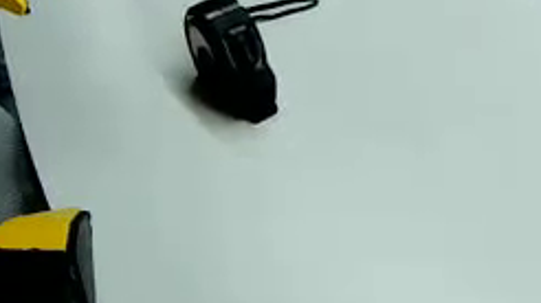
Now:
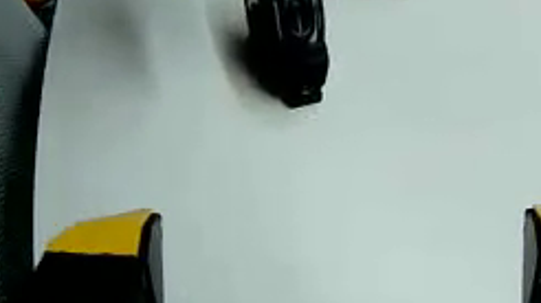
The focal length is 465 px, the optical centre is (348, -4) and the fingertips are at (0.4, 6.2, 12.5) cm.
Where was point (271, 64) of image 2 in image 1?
[228, 93]
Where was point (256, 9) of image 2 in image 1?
[203, 51]
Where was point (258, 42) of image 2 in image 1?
[209, 78]
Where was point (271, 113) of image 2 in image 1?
[238, 135]
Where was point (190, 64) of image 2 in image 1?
[152, 111]
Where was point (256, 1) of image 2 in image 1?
[203, 43]
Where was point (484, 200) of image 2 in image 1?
[448, 179]
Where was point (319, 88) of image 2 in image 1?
[274, 103]
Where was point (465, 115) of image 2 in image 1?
[397, 95]
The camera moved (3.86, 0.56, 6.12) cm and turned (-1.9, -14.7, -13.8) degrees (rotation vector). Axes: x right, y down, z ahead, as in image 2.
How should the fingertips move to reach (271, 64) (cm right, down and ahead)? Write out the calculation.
Same point in image 1: (228, 93)
Lens distortion: too large to triangulate
Estimated depth ≈ 33.0 cm
Right of the camera = (x - centre x) × depth / focal length = (271 - 348) × 33.0 / 465 = -5.5 cm
Down from the camera = (y - centre y) × depth / focal length = (64 - (-4)) × 33.0 / 465 = 4.8 cm
Offset = (right, down, depth) - fingertips = (-5.5, 4.8, 33.0) - (0.4, 6.2, 12.5) = (-5.9, -1.4, 20.5) cm
Between the fingers? no
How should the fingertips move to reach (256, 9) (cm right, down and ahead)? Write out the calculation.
Same point in image 1: (203, 51)
Lens distortion: too large to triangulate
Estimated depth ≈ 33.7 cm
Right of the camera = (x - centre x) × depth / focal length = (256 - 348) × 33.7 / 465 = -6.7 cm
Down from the camera = (y - centre y) × depth / focal length = (9 - (-4)) × 33.7 / 465 = 0.9 cm
Offset = (right, down, depth) - fingertips = (-6.7, 0.9, 33.7) - (0.4, 6.2, 12.5) = (-7.1, -5.3, 21.2) cm
Between the fingers? no
